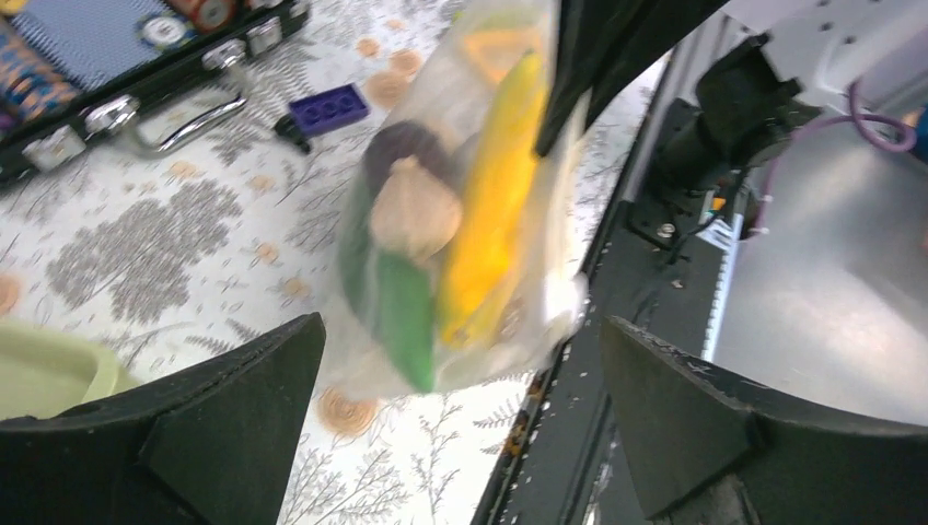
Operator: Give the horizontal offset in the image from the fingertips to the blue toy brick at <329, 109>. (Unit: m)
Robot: left by 0.119 meters
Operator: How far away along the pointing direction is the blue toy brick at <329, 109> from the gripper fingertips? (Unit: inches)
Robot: about 11.5 inches
